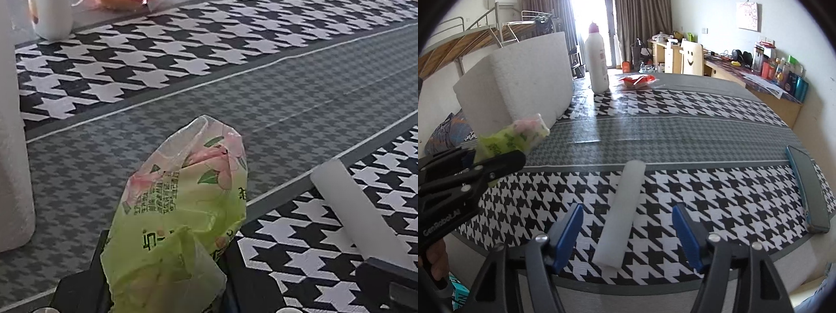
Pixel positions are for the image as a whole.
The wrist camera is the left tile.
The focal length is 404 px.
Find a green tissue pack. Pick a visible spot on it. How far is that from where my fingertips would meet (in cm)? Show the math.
Where the fingertips would meet: pixel (165, 242), depth: about 13.1 cm
Green tissue pack: pixel (178, 239), depth: about 8.8 cm
Forward = object depth - fingertip depth = 8.8 - 13.1 = -4.3 cm
Right of the fingertips: about 0.3 cm
Down from the fingertips: about -1.2 cm
Straight-line distance = sqrt(forward^2 + right^2 + down^2) = sqrt((-4.3)^2 + 0.3^2 + (-1.2)^2) = 4.5 cm
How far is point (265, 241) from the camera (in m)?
0.19
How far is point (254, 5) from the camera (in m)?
0.40
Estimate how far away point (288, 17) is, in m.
0.38
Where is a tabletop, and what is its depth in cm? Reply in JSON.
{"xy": [325, 48], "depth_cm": 33.4}
